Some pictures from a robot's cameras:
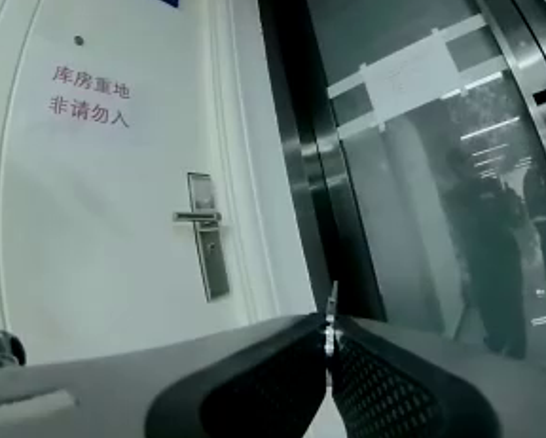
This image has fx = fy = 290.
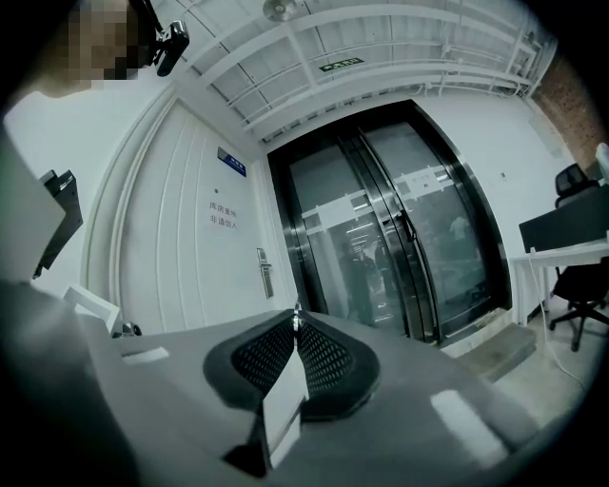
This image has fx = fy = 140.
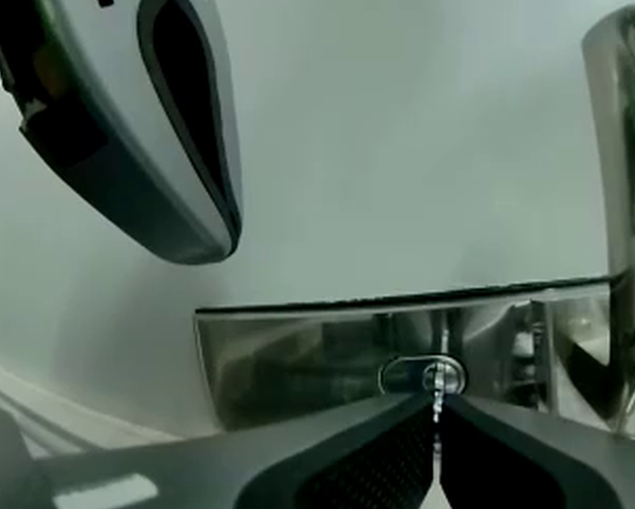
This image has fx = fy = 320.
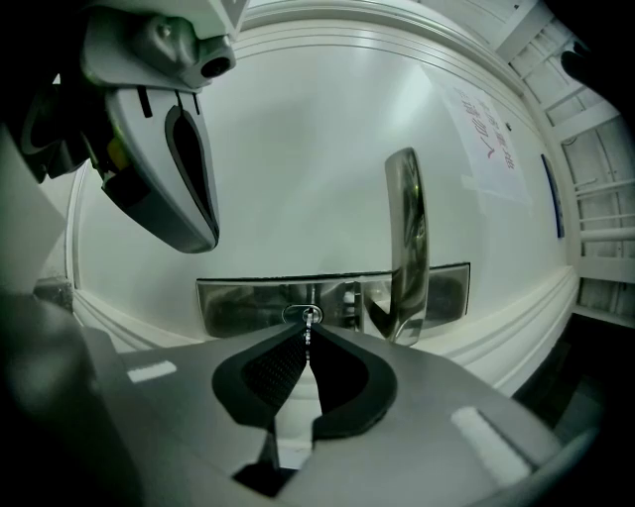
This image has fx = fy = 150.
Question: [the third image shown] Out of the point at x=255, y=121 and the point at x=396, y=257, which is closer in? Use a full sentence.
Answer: Looking at the point at x=255, y=121 and the point at x=396, y=257, what sits nearer the lens is the point at x=396, y=257.

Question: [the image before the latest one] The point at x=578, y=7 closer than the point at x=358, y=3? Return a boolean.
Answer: true

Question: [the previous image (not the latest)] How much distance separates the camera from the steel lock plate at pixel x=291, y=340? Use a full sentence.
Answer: The camera sees the steel lock plate at pixel x=291, y=340 at a depth of 161 millimetres.

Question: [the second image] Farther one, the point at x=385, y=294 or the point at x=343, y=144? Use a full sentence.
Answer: In terms of distance to the camera, between the point at x=385, y=294 and the point at x=343, y=144 the larger belongs to the point at x=343, y=144.

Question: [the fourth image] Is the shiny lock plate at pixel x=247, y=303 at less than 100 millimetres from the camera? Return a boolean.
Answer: false

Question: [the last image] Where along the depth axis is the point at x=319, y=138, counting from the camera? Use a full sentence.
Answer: As far as I can tell, the point at x=319, y=138 is 149 millimetres from the camera.

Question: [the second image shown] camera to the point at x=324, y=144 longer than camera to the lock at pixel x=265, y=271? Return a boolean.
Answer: true

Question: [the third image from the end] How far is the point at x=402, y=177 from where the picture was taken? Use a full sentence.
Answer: Measured from the camera, the point at x=402, y=177 is 1102 millimetres away.

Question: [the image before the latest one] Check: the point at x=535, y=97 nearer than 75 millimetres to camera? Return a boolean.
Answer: false

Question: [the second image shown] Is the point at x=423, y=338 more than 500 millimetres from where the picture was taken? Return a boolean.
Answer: true

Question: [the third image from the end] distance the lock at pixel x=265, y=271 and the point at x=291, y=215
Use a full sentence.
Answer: The estimated distance from the point at x=291, y=215 to the lock at pixel x=265, y=271 is 695 millimetres.

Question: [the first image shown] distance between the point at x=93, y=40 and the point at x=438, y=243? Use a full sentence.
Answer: A string stretched from the point at x=93, y=40 to the point at x=438, y=243 would measure 1122 millimetres.

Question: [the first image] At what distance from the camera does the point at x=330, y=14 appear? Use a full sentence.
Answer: From where the picture was taken, the point at x=330, y=14 is about 1022 millimetres away.

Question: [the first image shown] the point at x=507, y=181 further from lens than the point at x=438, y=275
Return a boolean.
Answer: false

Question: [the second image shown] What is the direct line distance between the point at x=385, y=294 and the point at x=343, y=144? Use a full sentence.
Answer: The point at x=343, y=144 lies at a distance from the point at x=385, y=294 of about 1531 millimetres.

